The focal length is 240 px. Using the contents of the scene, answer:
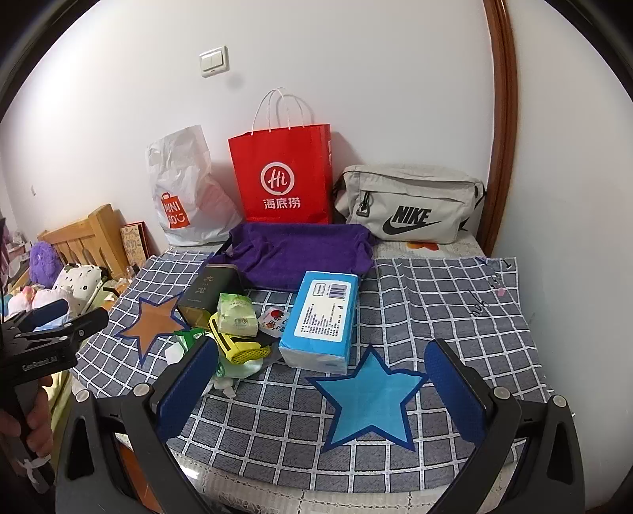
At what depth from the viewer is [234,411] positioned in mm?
278

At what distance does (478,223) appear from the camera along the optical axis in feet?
2.187

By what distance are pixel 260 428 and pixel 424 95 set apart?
778 mm

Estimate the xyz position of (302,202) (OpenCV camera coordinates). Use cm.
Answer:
(-4.8, -16.4, 58.0)

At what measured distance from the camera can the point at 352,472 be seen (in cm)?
20.5

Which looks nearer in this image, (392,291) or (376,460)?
(376,460)

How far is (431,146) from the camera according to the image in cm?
55.8

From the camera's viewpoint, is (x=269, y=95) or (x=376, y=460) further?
(x=269, y=95)

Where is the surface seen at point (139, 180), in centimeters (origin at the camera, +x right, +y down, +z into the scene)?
(-70.2, -34.1, 70.0)

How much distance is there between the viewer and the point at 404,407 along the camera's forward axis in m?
0.265

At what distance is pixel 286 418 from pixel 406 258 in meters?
0.410

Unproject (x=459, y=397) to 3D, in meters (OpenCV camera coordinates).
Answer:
(0.051, 0.048, 0.070)

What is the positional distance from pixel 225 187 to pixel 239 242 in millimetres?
231

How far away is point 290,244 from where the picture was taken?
1.938ft

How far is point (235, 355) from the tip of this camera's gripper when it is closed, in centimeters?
19.3

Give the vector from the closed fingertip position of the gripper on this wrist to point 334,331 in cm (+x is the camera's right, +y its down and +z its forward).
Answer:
(1.6, 4.6, 18.6)

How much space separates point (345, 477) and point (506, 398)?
9.61 inches

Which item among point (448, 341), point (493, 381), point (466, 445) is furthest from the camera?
point (448, 341)

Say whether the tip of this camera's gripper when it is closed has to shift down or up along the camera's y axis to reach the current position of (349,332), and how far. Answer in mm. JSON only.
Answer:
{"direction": "down", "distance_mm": 49}

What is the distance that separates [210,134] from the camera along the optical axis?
595mm

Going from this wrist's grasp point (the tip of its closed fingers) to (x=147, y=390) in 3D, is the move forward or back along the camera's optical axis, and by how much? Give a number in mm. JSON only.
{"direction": "back", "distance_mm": 69}

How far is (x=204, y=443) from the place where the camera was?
23.3cm

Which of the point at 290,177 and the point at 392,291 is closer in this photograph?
the point at 392,291

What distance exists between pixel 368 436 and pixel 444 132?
0.701 meters

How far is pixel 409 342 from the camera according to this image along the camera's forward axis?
1.113ft

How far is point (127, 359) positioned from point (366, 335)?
44.7cm

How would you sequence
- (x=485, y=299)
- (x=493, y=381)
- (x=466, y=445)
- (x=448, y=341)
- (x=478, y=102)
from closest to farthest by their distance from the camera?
(x=466, y=445), (x=493, y=381), (x=448, y=341), (x=485, y=299), (x=478, y=102)
